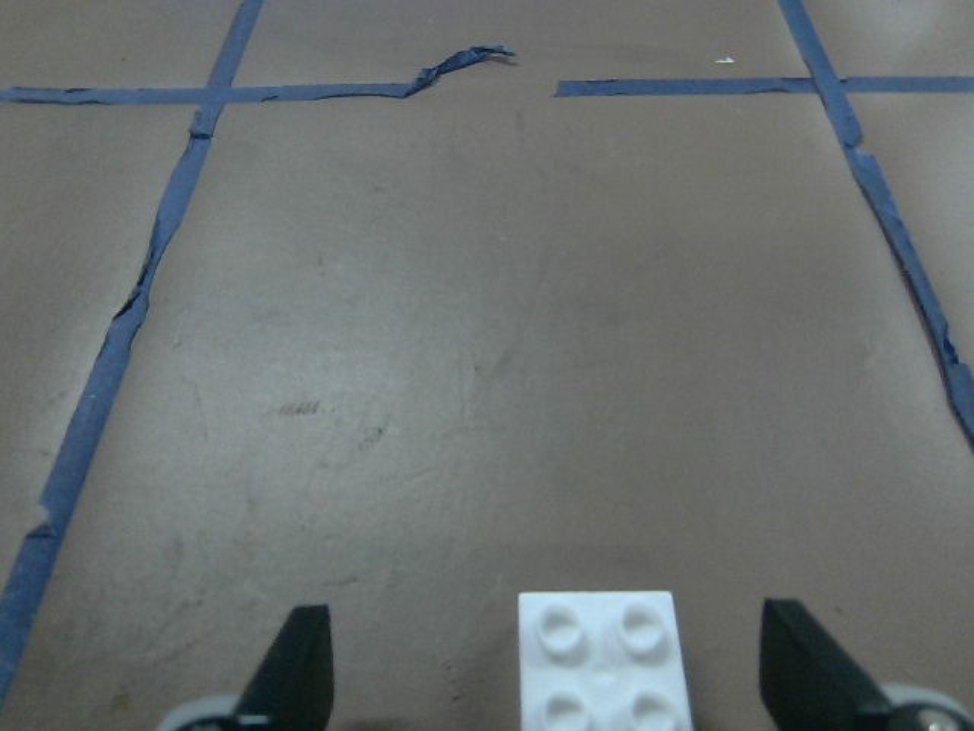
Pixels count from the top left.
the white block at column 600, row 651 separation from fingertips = 2cm
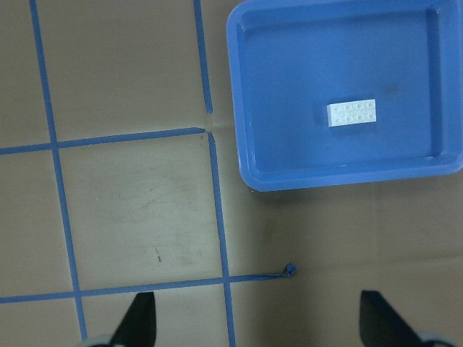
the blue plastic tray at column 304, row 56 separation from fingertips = 42cm
